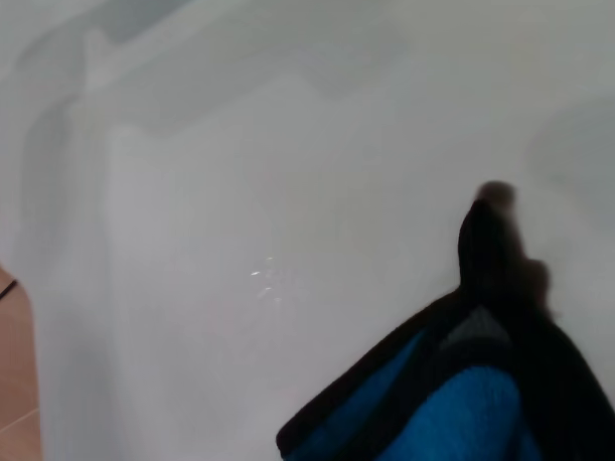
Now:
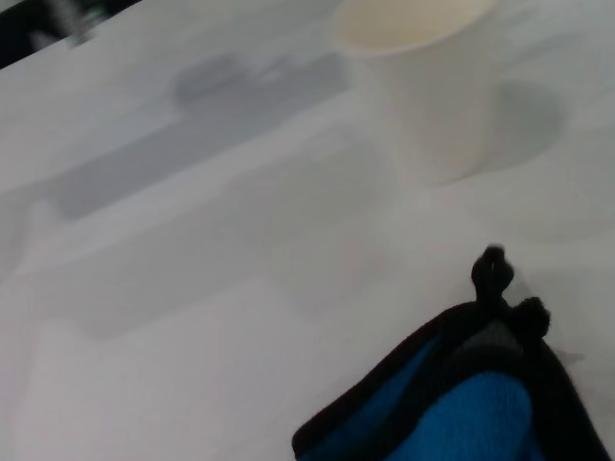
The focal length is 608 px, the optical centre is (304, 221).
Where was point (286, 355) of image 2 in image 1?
[371, 122]
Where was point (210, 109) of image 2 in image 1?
out of view
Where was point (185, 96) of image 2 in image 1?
out of view
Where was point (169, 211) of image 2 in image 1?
[248, 4]
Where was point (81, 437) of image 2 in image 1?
[194, 200]
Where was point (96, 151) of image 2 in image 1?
out of view
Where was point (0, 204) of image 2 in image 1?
[88, 14]
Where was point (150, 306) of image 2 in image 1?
[240, 91]
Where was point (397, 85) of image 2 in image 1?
out of view
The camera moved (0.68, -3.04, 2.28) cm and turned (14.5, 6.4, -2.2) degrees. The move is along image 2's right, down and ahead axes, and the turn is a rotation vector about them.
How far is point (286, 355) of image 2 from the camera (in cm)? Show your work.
In image 1: (371, 122)
Lens distortion: small
Without the rotation = (371, 122) rotated by (-14.5, -6.4, 2.2) degrees = (303, 278)
Shift in y = 278 - 355 = -77 px
Pixels from centre = 278 - 221 = 57 px
Depth = (focal length * move down - pixels from centre * move ahead) / shift = (608 * (-3.04) - 57 * 2.28) / (-77) = (-1848.32 - 129.96) / (-77) = -1978.28 / (-77) = 25.7 cm
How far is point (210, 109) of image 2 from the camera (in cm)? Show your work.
In image 1: out of view, so can't triangulate
Estimated depth: about 41.2 cm
